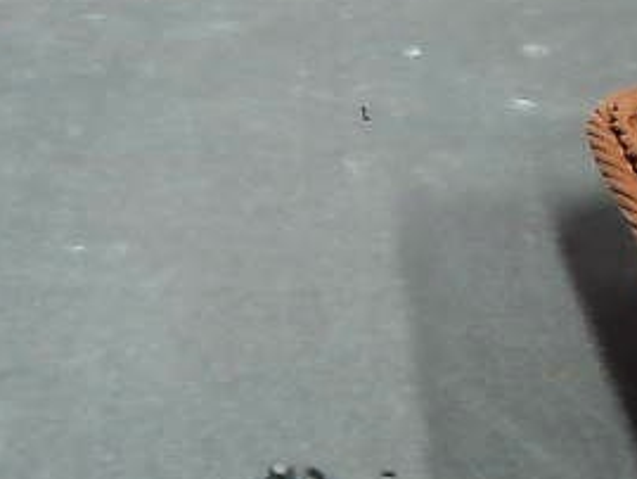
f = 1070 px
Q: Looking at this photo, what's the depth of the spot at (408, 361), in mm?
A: 344 mm
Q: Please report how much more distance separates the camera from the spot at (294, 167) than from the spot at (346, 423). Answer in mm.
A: 142 mm
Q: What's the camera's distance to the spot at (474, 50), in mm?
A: 576 mm
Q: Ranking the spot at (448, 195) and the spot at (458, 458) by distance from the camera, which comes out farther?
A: the spot at (448, 195)
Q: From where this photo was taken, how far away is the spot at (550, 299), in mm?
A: 374 mm
